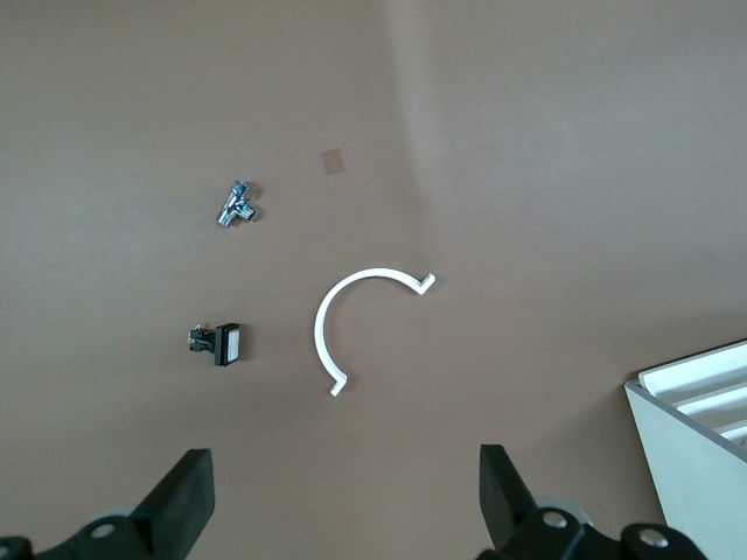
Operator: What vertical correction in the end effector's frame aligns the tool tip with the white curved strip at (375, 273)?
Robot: up 4.0 cm
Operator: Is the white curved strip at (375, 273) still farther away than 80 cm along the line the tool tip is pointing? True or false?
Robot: false
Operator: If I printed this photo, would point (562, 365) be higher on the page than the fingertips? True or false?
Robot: true
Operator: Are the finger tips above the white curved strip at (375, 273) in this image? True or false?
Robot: false
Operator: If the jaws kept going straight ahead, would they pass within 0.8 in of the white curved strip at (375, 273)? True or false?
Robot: false
